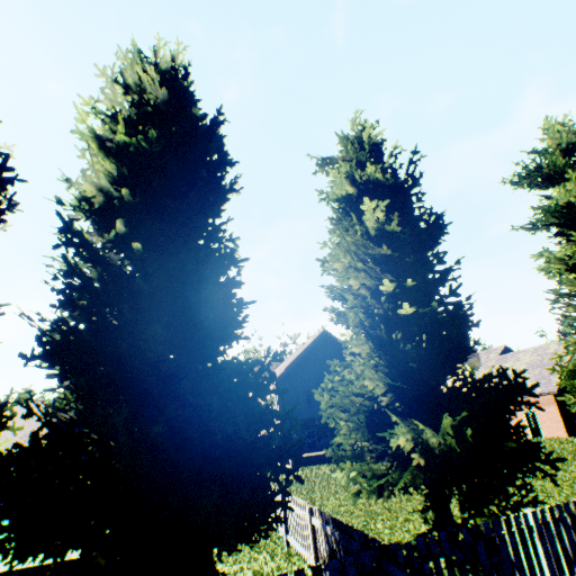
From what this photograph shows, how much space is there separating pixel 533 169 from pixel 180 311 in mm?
16281

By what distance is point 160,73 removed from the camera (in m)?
9.22

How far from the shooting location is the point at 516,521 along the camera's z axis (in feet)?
18.5

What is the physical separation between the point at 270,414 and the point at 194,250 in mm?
3479

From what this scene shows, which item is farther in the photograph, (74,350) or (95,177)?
(95,177)

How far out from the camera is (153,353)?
234 inches

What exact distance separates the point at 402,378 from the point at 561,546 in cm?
411

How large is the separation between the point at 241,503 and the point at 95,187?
19.7 feet

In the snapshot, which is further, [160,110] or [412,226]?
[412,226]

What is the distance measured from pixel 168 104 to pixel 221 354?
544 centimetres

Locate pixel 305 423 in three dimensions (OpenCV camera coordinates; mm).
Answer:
(1495, 11795, 31017)

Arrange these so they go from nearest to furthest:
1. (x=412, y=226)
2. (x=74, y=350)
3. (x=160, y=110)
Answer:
1. (x=74, y=350)
2. (x=160, y=110)
3. (x=412, y=226)

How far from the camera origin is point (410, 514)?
11046mm

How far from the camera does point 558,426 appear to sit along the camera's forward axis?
2796 cm

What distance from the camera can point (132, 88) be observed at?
7580mm

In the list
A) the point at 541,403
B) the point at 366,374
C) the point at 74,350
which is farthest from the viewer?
the point at 541,403

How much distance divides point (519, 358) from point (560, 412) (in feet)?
27.5

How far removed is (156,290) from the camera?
6035mm

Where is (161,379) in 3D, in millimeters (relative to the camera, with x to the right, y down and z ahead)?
(-2094, 1519, 5879)

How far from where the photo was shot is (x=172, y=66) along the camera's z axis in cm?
897

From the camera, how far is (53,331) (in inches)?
236

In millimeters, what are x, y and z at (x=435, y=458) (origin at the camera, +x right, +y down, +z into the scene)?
(3220, 3723, 7818)

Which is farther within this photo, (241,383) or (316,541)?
(316,541)
